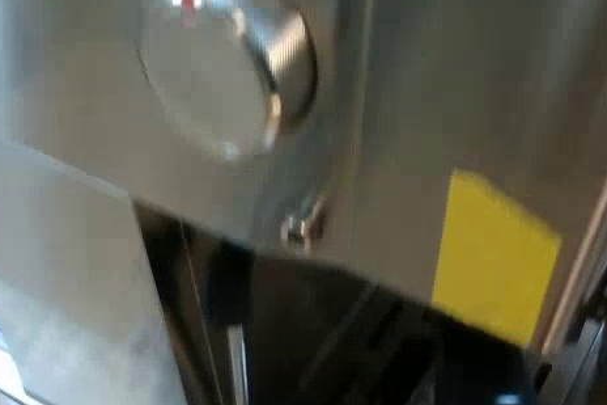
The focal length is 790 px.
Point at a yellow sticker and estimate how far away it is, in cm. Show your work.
Position in the image: (495, 256)
Opposite edges: (441, 241), (551, 276)
Span in the image = sqrt((551 - 441)^2 + (276 - 241)^2) = 115 px
Physical span: about 2.5 cm
Depth = focal length * physical span / span in the image = 790 * 2.5 / 115 = 17.2 cm
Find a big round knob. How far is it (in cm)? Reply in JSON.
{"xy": [226, 60], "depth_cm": 16.5}
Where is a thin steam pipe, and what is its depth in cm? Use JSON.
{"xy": [238, 380], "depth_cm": 30.2}
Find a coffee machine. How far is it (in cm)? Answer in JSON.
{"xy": [76, 157], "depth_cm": 23.9}
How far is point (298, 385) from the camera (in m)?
0.39
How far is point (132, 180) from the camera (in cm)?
23.1
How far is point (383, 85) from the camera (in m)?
0.16
